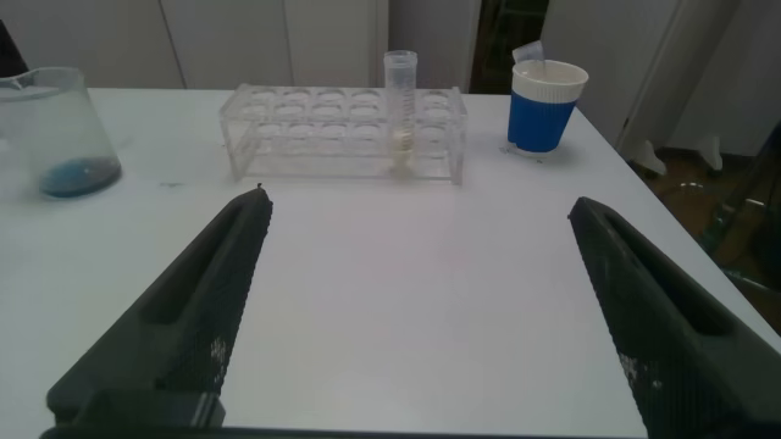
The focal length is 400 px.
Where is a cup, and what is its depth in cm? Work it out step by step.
Position in the image: (549, 81)
Opposite edges: (543, 154), (551, 61)
Apparent size = sqrt((551 - 543)^2 + (154 - 61)^2) = 93 px
Real size ≈ 10.2 cm
Distance = focal length * real size / apparent size = 400 * 10.2 / 93 = 43.9 cm
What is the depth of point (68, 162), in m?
0.37
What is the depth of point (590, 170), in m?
0.44
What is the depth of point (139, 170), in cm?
43.1
